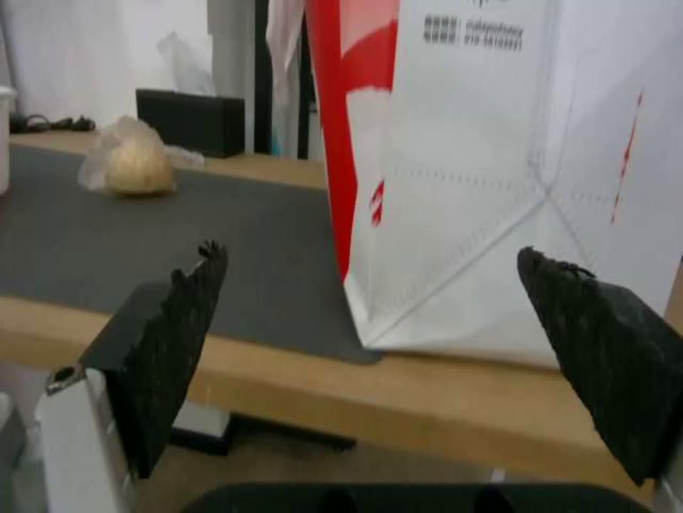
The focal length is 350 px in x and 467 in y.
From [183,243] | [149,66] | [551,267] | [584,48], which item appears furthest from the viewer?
[149,66]

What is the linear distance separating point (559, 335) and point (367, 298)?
154mm

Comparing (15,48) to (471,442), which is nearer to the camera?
(471,442)

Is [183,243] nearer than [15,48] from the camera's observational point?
Yes

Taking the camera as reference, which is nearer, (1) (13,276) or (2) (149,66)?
(1) (13,276)

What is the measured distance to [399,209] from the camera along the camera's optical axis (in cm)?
23.0

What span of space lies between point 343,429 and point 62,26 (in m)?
1.089

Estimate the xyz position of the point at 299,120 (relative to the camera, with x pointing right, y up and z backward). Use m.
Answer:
(-0.187, 0.426, -1.462)

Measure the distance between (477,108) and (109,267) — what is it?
0.325 meters

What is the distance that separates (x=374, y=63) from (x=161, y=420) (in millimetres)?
198

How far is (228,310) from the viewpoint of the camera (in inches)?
10.93

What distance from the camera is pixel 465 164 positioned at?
0.218 m

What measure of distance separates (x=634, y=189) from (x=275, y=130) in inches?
38.62

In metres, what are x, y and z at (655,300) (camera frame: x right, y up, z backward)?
(0.212, -0.024, -0.234)

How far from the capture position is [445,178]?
22.1 centimetres

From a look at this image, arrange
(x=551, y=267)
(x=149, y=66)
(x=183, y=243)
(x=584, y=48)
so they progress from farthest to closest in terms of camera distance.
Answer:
(x=149, y=66), (x=183, y=243), (x=584, y=48), (x=551, y=267)

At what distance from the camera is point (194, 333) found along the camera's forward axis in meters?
0.098

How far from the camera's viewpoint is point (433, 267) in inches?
9.19

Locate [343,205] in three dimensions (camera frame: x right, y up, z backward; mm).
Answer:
(-1, 28, -264)

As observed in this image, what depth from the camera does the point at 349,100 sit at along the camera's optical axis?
241 millimetres

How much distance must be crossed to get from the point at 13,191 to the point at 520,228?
60.2cm

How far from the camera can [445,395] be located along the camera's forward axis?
0.228m

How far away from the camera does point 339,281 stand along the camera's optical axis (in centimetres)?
33.6
